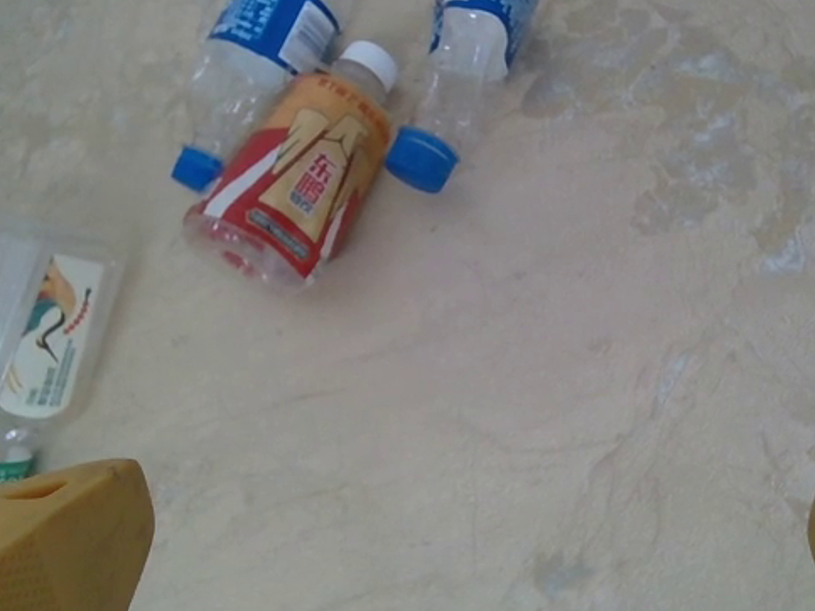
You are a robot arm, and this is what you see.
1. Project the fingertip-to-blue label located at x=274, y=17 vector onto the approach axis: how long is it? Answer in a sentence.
Projected onto the approach axis, the distance from the fingertips to the blue label located at x=274, y=17 comes to 0.275 m.
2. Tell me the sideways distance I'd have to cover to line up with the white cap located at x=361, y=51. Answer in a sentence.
To be in line with the white cap located at x=361, y=51, the fingertips should slide 0.061 m left.
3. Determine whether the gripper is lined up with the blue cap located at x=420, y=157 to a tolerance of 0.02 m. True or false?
False
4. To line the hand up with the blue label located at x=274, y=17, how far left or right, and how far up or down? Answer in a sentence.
The planar move that aligns the end effector with the blue label located at x=274, y=17 is 0.103 m left and 0.030 m up.
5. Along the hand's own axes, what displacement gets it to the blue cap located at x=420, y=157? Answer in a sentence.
In the end effector's own frame, reaching the blue cap located at x=420, y=157 takes a move of 0.028 m left, 0.023 m down and 0.216 m forward.
